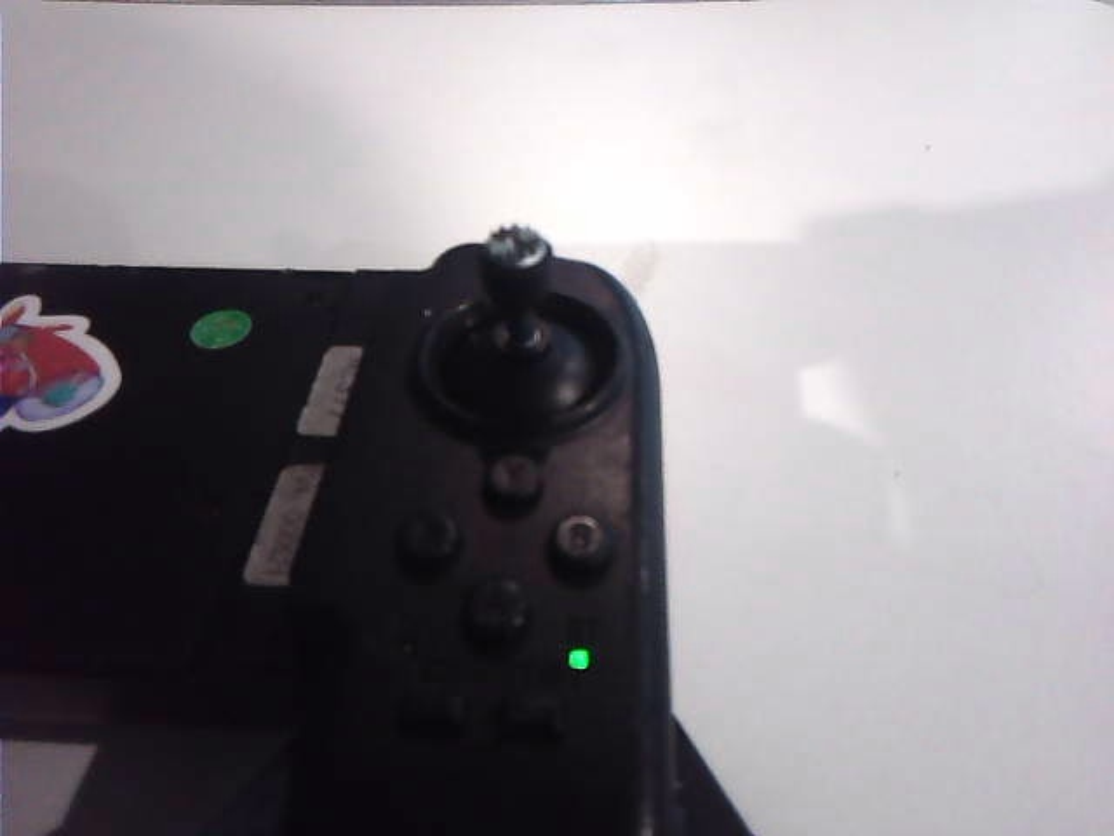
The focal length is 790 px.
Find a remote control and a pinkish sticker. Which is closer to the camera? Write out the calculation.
Remote control: pixel (477, 587), depth ≈ 8.9 cm
Pinkish sticker: pixel (60, 373), depth ≈ 13.3 cm
Compare the depths: 8.9 < 13.3
Closer: remote control
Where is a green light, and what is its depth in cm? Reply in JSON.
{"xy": [578, 657], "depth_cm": 8.5}
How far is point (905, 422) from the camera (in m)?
0.161
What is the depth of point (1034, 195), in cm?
20.1
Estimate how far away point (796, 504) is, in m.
0.151
